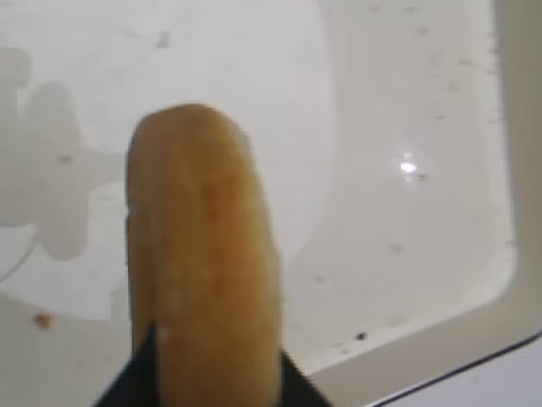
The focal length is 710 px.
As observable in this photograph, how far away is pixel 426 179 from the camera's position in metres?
0.302

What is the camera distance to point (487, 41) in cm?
30.0

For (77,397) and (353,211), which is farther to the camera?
(353,211)

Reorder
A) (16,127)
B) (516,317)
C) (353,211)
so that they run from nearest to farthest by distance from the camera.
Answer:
(16,127) → (353,211) → (516,317)

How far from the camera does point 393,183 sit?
11.68 inches

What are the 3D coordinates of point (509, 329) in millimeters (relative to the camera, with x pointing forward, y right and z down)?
(313, 100, 53)

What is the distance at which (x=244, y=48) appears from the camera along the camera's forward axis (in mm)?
262

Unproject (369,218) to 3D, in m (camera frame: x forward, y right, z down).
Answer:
(0.296, 0.040, 0.006)

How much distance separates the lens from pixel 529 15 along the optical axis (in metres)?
0.288

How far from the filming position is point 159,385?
0.084m

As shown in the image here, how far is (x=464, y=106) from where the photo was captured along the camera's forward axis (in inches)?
11.90

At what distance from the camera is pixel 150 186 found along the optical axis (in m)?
0.090

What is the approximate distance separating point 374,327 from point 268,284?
0.233 meters

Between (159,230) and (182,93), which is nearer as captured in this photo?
(159,230)

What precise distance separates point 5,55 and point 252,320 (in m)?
0.185

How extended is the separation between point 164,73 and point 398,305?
14.1cm

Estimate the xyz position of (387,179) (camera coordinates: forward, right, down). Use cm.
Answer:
(29.5, 4.7, -1.0)

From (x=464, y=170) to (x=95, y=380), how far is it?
173mm

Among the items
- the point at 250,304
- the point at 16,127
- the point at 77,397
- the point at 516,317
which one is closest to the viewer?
the point at 250,304

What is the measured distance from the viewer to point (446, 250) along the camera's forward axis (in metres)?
0.313

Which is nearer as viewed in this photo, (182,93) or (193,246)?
(193,246)

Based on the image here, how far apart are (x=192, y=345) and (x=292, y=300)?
0.698 feet

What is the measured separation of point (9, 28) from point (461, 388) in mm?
245
